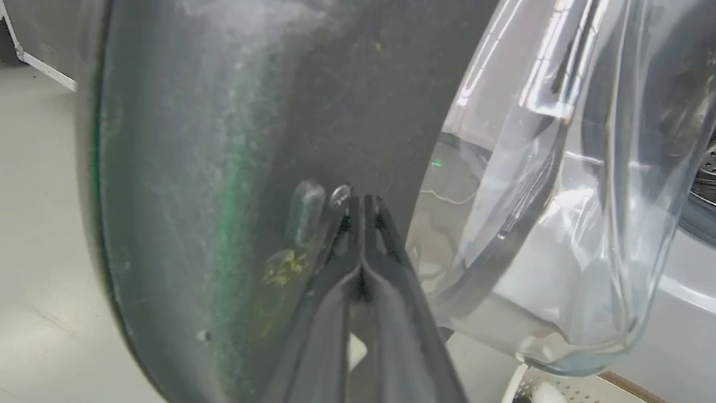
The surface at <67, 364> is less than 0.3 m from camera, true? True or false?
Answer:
False
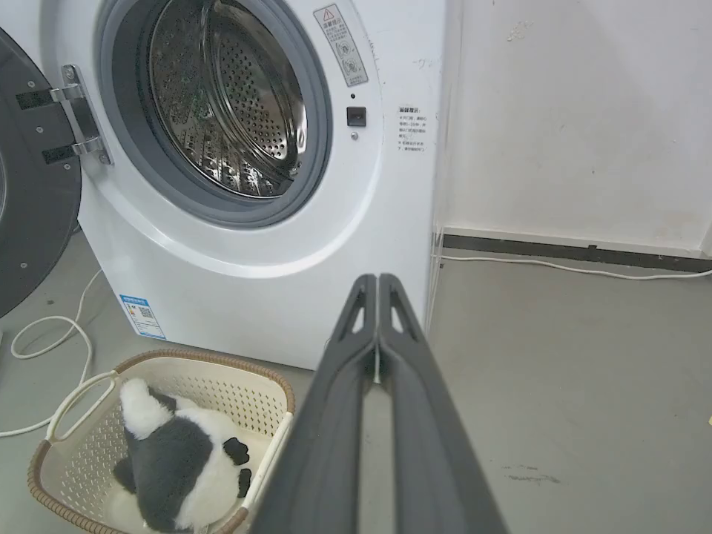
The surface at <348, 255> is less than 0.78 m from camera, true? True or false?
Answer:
True
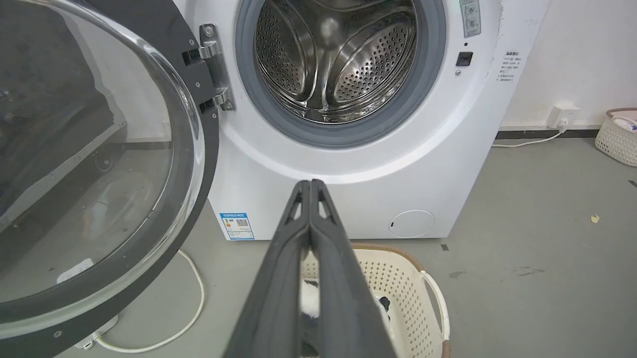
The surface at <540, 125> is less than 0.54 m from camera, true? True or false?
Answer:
False
